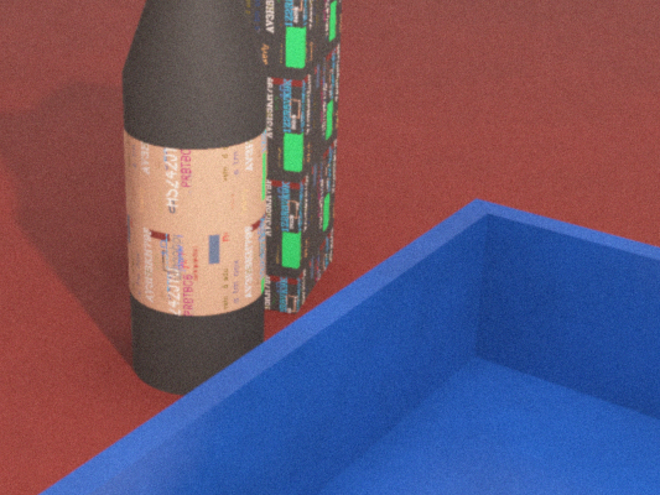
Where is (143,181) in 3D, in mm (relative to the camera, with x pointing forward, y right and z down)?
(519, -77, -27)

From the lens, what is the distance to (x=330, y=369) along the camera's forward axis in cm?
47.1

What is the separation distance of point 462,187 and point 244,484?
376 mm

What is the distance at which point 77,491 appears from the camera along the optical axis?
36.6cm

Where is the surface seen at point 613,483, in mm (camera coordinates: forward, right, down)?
(503, 111, 92)

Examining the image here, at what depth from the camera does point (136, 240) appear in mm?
535

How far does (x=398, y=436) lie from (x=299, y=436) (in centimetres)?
7.5

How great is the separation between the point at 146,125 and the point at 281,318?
150 millimetres

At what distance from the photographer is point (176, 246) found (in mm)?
524

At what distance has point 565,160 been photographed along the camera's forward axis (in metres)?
0.826

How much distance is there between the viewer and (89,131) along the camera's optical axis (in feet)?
2.782

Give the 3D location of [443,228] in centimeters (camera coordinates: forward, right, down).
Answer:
(54.2, 4.8, -0.8)

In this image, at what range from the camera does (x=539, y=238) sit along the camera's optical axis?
1.798ft

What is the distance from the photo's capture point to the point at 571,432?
53.5 centimetres

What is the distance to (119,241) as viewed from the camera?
69.4 centimetres
